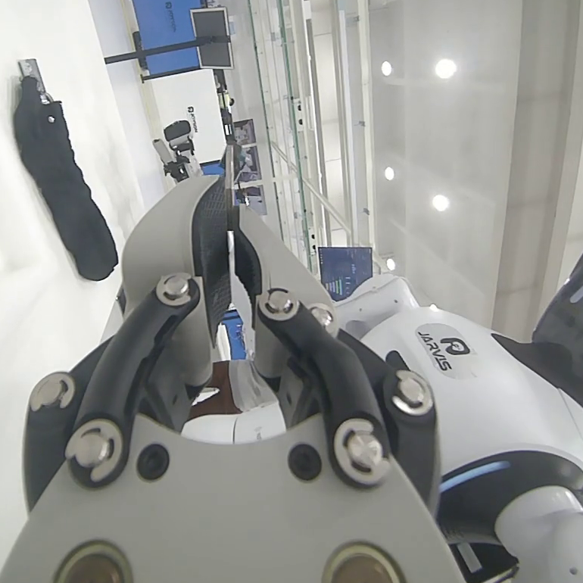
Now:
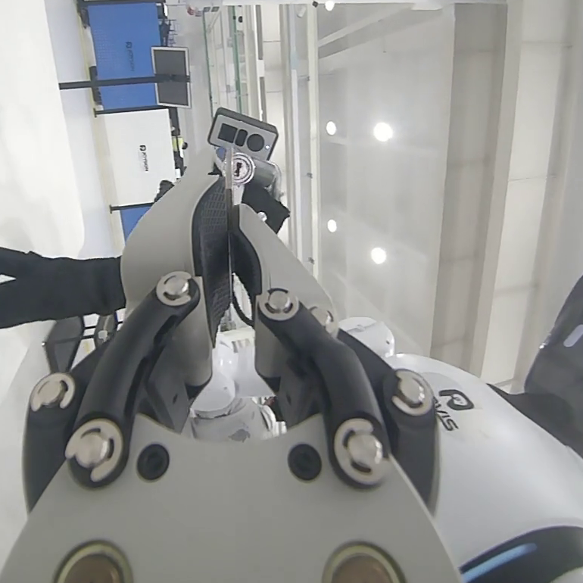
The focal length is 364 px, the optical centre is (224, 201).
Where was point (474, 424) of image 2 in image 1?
[466, 366]
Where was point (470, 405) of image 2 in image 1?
[467, 351]
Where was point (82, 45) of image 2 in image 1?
[123, 12]
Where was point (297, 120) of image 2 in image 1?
[347, 64]
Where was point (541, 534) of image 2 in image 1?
[514, 455]
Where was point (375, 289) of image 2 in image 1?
[436, 237]
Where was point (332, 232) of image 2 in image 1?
[389, 180]
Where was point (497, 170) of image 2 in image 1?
[575, 104]
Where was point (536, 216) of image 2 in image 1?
out of view
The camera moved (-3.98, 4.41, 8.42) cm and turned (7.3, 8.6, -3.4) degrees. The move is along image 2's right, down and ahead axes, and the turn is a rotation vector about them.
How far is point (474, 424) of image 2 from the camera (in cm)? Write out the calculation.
Same point in image 1: (466, 366)
Lens distortion: too large to triangulate
Depth by eye ≈ 35.8 cm
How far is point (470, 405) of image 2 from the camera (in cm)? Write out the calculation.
Same point in image 1: (467, 351)
Lens distortion: too large to triangulate
Depth by eye ≈ 38.0 cm
